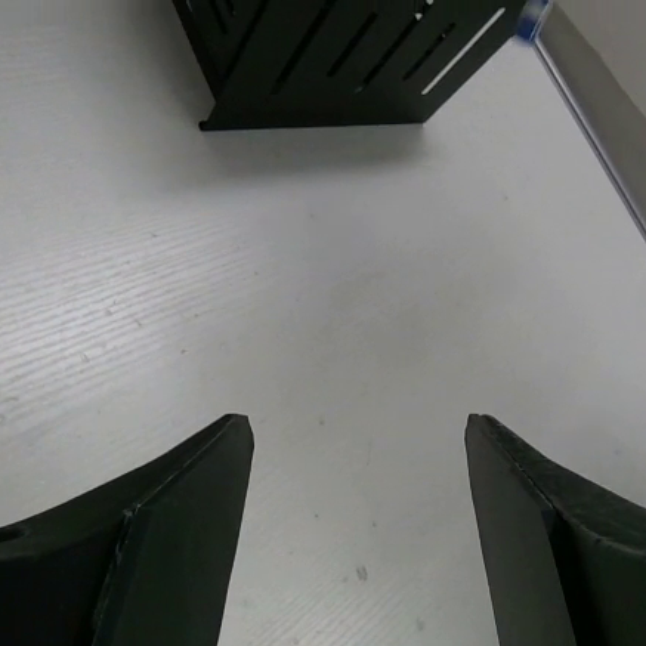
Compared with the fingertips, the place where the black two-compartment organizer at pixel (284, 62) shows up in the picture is higher.
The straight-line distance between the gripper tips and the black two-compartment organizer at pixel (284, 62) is 238 millimetres.
